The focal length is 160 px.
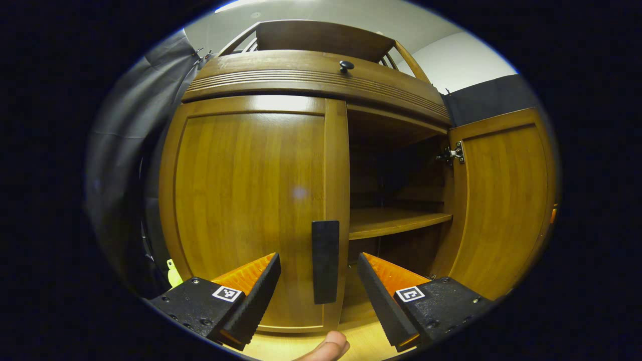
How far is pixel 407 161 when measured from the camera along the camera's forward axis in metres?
0.43

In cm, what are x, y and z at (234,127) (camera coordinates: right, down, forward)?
(-10.6, -7.9, 16.8)

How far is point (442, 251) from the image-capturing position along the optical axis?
0.892ft

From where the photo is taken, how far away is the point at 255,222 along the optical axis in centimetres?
16.9

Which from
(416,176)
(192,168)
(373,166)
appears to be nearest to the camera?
(192,168)

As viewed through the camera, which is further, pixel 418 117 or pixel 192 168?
pixel 418 117

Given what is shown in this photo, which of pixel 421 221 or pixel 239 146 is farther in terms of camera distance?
pixel 421 221

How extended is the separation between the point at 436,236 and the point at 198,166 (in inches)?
19.56

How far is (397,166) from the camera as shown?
479 millimetres

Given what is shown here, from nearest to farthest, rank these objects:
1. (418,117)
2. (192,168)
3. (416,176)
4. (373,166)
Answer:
(192,168) < (418,117) < (416,176) < (373,166)

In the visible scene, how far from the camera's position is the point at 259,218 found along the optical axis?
0.557ft

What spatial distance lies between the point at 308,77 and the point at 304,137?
0.12 m

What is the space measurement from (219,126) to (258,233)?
0.523 feet

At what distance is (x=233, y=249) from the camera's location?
6.30 inches

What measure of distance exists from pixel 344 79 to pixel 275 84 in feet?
0.36

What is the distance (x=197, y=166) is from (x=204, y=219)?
0.245 feet

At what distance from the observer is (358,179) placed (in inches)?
22.44

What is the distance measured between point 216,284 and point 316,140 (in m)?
0.19

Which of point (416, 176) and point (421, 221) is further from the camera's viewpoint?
point (416, 176)

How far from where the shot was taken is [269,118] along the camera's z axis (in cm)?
17.9

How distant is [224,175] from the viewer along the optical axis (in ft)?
0.54

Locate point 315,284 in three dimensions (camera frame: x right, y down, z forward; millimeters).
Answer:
(-5, 131, 151)

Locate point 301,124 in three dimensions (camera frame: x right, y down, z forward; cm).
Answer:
(-2.3, -8.5, 18.7)
